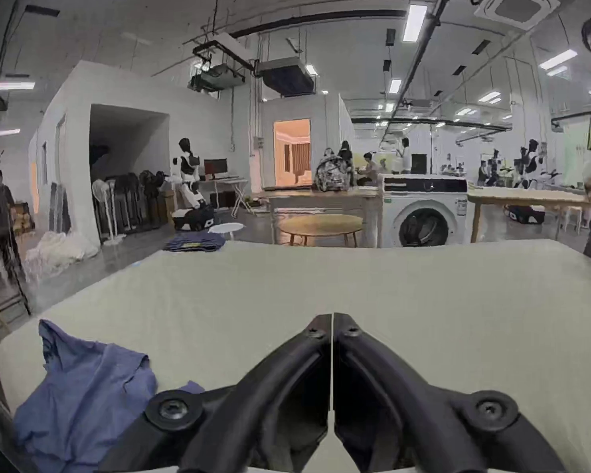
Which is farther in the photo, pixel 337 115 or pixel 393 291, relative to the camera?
pixel 337 115

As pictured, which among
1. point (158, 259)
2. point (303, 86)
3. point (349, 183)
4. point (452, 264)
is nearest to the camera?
point (452, 264)

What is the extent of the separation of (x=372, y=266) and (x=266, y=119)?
6.575m

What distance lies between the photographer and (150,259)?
2.851ft

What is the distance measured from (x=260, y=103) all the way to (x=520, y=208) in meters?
6.973

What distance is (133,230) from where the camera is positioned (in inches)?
148.59

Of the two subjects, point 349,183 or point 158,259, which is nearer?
point 158,259

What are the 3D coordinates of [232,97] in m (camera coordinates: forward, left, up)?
(5.532, 1.919, 3.857)

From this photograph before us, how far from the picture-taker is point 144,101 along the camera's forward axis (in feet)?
11.104

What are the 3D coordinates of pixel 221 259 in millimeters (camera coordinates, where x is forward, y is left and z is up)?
(883, 297, -95)

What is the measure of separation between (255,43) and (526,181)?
713.7 cm

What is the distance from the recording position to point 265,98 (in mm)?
6113

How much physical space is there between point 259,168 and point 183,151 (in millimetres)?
3266

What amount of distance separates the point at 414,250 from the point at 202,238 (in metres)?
0.971

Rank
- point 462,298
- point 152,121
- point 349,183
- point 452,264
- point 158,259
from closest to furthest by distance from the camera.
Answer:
point 462,298, point 452,264, point 158,259, point 349,183, point 152,121

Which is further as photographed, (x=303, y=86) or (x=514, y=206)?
(x=303, y=86)

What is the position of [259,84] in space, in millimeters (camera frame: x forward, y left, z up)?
(5666, 1214, 4408)

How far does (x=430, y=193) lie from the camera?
123.0 cm

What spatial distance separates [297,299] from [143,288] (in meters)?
0.505

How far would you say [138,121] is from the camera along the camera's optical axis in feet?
12.982

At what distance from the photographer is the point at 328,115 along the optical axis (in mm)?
5688

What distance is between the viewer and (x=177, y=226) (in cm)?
360.0

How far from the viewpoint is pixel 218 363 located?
38.8 centimetres
